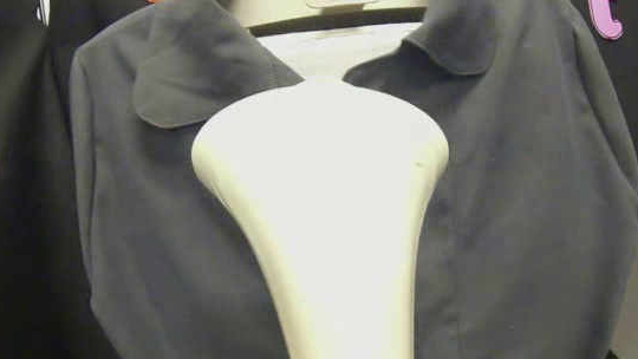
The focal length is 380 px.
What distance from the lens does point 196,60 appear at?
0.767 feet

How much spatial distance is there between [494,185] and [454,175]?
0.036 m

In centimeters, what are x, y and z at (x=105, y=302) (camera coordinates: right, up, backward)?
(-17.9, -10.6, -26.0)

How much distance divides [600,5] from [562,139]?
1111 millimetres

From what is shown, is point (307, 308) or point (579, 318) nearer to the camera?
point (307, 308)

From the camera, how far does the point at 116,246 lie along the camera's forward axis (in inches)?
10.25

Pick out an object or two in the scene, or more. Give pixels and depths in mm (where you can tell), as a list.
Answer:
- dark grey collared jacket (531, 193): 270 mm
- white garment steamer (336, 274)

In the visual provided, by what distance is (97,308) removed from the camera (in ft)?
0.850

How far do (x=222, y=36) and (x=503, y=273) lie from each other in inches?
11.60

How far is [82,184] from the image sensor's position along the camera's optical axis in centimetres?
25.0

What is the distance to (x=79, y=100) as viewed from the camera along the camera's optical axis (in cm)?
23.9

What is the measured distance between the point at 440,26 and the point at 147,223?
255 millimetres

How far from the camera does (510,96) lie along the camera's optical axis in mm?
261

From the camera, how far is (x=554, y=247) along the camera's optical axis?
27.3 cm

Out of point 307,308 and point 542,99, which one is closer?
point 307,308

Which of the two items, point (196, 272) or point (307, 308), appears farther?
point (196, 272)

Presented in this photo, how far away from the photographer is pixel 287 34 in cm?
25.5

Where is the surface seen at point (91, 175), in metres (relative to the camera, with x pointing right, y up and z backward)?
(-0.174, 0.011, -0.253)
